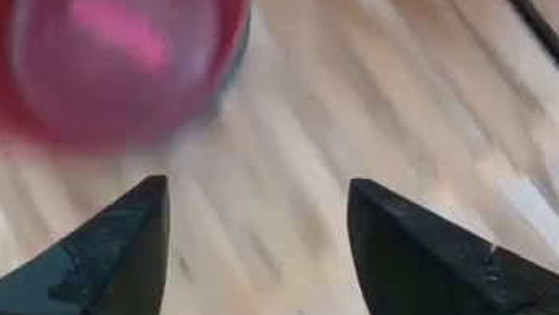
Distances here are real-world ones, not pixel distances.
[request] Judging from the image, how far is the spot at pixel (x=438, y=204) from the spot at pixel (x=318, y=97)?
[reply] That's roughly 6.7cm.
[request] In this picture, how far from the camera is the spot at pixel (x=76, y=13)?
[reply] It's roughly 20.4cm from the lens.
[request] What distance is the spot at pixel (x=438, y=204) from the camera at?
[reply] It's 23.6cm away.
[request] Of the spot at pixel (x=479, y=263) and the spot at pixel (x=318, y=97), which is a longer way from the camera?
[reply] The spot at pixel (x=318, y=97).
[request] Estimate the true distance between the spot at pixel (x=76, y=13) and the spot at pixel (x=335, y=296).
[reply] Just about 15.8cm.
[request] Please give distance of the spot at pixel (x=479, y=263) from the spot at pixel (x=556, y=40).
[reply] approx 20.2cm
